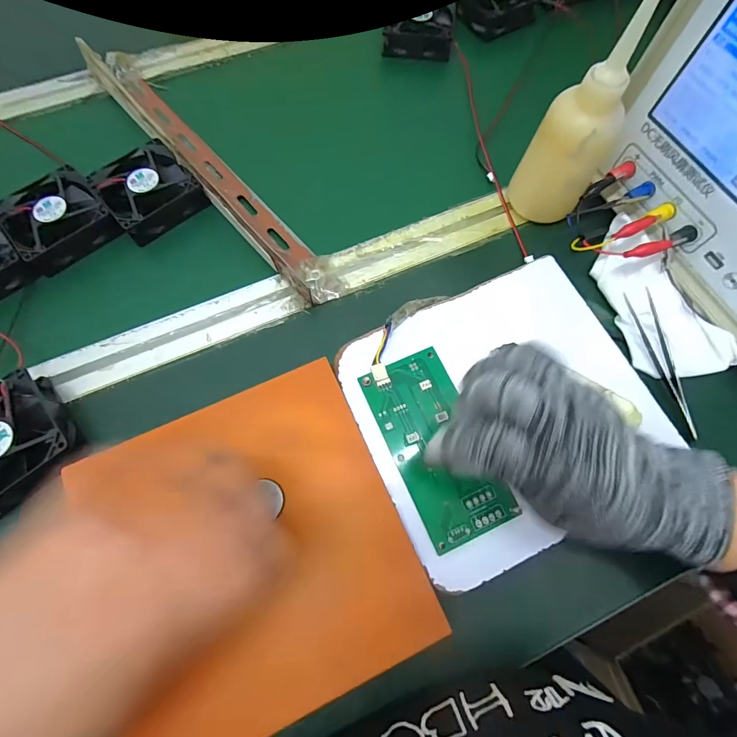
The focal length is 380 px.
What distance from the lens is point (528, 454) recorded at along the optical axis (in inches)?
6.79

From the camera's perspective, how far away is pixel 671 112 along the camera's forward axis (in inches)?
11.13

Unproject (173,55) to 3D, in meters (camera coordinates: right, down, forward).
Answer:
(-0.227, -0.363, 0.441)

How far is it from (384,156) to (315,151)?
9.7cm

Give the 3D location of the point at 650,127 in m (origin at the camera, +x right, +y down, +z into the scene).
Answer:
(0.222, -0.190, 0.300)

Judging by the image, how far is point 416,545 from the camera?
25.8 centimetres

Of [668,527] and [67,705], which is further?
[668,527]

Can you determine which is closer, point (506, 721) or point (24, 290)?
point (506, 721)

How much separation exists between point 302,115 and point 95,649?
22.22 inches

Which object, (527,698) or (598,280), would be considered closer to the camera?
(527,698)

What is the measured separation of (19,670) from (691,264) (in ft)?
1.517

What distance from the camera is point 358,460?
0.268 metres

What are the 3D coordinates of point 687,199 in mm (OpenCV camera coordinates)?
(249, -131, 297)

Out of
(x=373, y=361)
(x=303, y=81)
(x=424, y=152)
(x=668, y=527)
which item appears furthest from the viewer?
(x=424, y=152)

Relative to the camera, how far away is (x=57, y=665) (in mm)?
128

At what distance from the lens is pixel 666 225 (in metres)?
0.320

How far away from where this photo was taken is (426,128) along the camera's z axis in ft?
1.716

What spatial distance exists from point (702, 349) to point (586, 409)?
8.35 inches

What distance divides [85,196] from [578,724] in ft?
1.721

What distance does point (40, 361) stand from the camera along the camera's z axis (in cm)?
32.0

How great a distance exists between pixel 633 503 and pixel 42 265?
460 millimetres

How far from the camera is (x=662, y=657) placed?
0.717 m

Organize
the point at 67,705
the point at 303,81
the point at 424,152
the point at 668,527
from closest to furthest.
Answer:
the point at 67,705 → the point at 668,527 → the point at 303,81 → the point at 424,152
